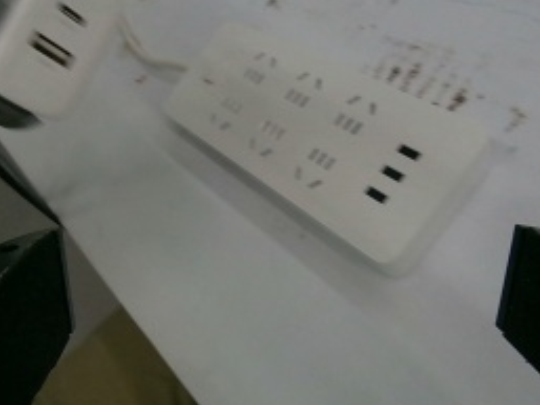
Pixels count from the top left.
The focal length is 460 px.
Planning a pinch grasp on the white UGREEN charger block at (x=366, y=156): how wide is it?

The span of the white UGREEN charger block at (x=366, y=156) from edge to edge is 85 millimetres.

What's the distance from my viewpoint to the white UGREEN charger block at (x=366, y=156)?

The white UGREEN charger block at (x=366, y=156) appears at a camera distance of 249 millimetres.

